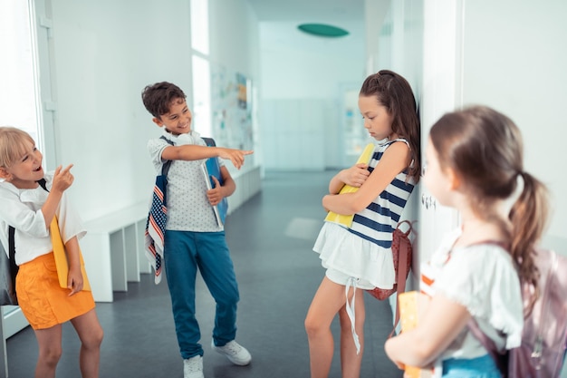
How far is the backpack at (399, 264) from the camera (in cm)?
213.7
